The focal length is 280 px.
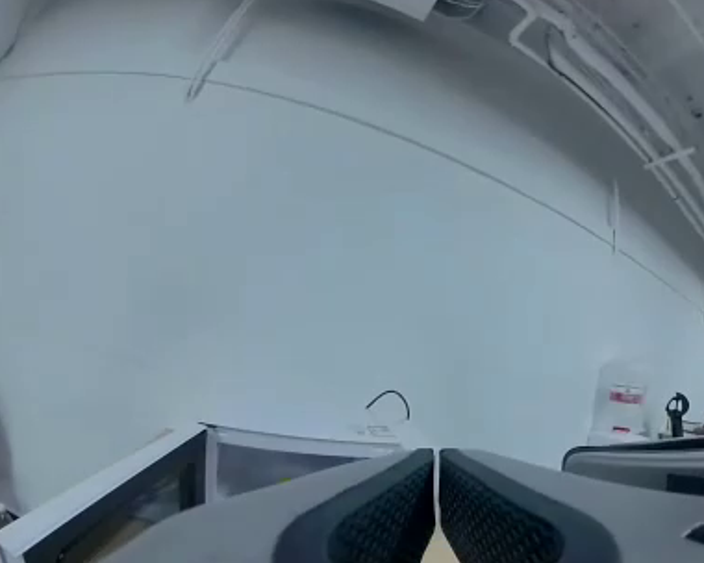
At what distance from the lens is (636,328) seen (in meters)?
1.273

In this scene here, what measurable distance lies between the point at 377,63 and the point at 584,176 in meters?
1.435

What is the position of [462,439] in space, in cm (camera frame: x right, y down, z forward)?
(42.1, 64.5, 95.6)

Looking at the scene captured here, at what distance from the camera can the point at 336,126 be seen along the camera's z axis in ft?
3.598

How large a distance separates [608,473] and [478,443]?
114.5 centimetres

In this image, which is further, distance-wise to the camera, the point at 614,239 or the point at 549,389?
the point at 614,239

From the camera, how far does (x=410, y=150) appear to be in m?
1.141

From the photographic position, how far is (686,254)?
1.636 m

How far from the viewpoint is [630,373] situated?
98.6cm

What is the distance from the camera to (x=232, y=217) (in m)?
0.965

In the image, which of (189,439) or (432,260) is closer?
(189,439)

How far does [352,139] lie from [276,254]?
21.71 inches

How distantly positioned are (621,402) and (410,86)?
2004 mm

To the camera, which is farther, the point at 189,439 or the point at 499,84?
the point at 499,84

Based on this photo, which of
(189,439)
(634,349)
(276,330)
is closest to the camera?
(189,439)

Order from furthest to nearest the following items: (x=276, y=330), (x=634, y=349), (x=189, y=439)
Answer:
(x=634, y=349), (x=276, y=330), (x=189, y=439)

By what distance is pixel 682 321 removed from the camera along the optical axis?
1.463 meters

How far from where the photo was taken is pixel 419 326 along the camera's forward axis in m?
1.013

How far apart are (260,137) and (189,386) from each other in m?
0.890

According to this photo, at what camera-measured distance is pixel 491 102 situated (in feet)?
4.291

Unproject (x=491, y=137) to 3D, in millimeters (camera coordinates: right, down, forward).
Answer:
(679, -769, 1255)

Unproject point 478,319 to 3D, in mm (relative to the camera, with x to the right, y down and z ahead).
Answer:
(518, 153, 1060)

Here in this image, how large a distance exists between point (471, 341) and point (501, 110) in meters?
1.305
